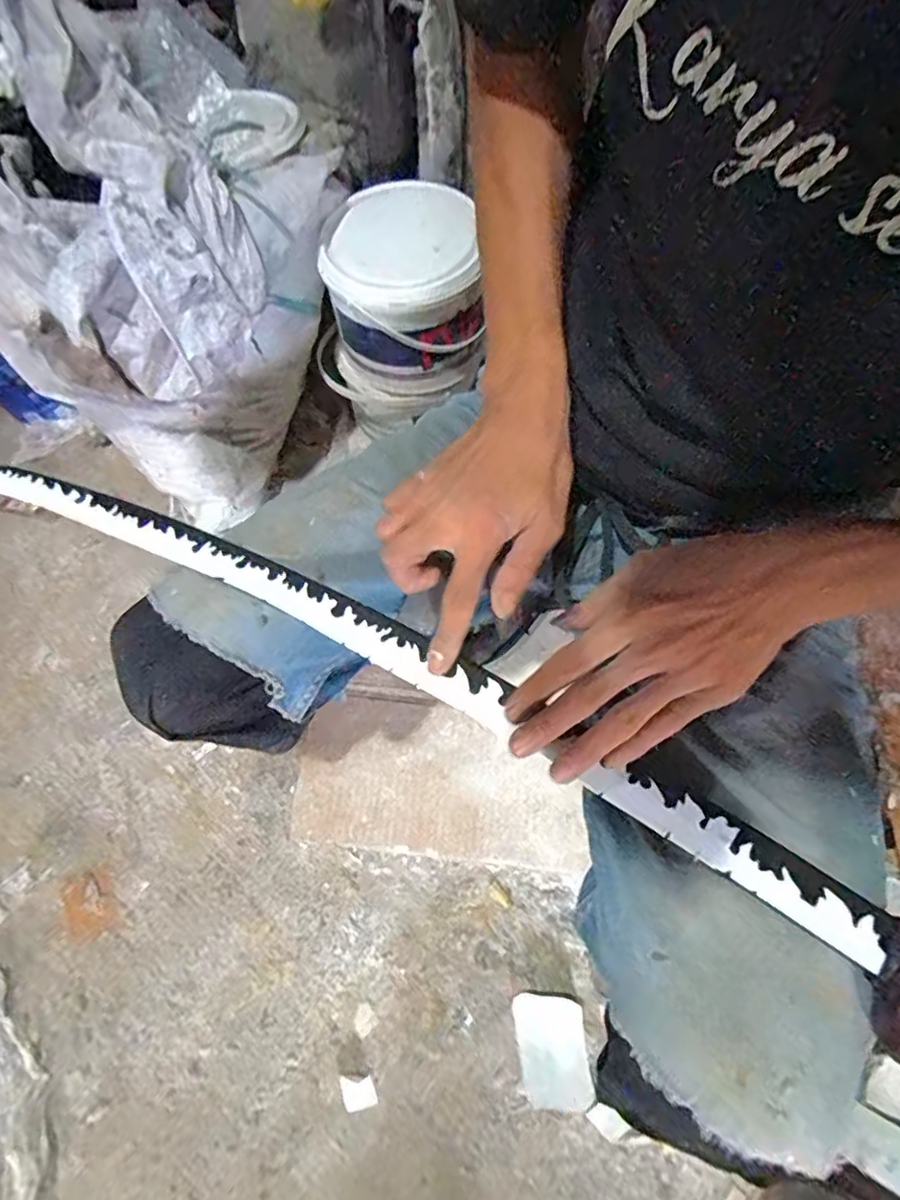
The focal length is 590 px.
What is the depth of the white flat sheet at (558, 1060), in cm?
51.2
